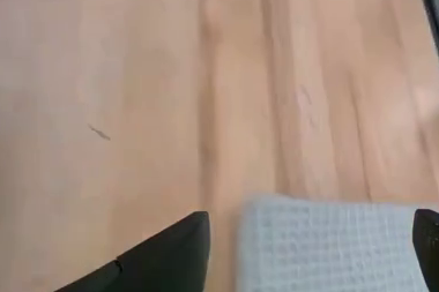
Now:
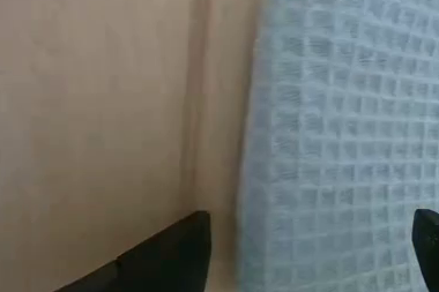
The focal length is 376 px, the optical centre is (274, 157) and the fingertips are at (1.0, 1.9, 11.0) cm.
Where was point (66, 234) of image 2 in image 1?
out of view
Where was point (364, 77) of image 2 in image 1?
[296, 259]
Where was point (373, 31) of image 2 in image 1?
[295, 234]
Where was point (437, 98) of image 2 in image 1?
[347, 260]
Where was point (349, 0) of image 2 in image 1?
[279, 223]
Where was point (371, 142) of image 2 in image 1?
out of view
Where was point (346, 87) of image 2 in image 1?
[286, 266]
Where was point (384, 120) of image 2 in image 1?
[314, 279]
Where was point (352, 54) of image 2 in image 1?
[286, 248]
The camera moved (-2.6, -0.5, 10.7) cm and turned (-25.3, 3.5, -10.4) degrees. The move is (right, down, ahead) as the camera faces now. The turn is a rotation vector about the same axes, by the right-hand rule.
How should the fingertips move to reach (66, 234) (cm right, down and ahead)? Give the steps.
Match in image 1: out of view, so can't triangulate
Estimated depth ≈ 9.2 cm
Right of the camera = (x - centre x) * depth / focal length = (66 - 274) * 9.2 / 376 = -5.1 cm
Down from the camera = (y - centre y) * depth / focal length = (234 - 157) * 9.2 / 376 = 1.9 cm
From the fingertips = (right, down, depth) - fingertips = (-5.1, 1.9, 9.2) - (1.0, 1.9, 11.0) = (-6.1, 0.0, -1.8) cm
Between the fingers? no
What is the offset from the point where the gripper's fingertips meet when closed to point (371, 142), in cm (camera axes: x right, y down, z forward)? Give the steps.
Match in image 1: out of view, so can't triangulate
Estimated depth ≈ 12.5 cm
Right of the camera = (x - centre x) * depth / focal length = (371 - 274) * 12.5 / 376 = 3.2 cm
Down from the camera = (y - centre y) * depth / focal length = (142 - 157) * 12.5 / 376 = -0.5 cm
From the fingertips = (right, down, depth) - fingertips = (3.2, -0.5, 12.5) - (1.0, 1.9, 11.0) = (2.2, -2.4, 1.5) cm
Between the fingers? no
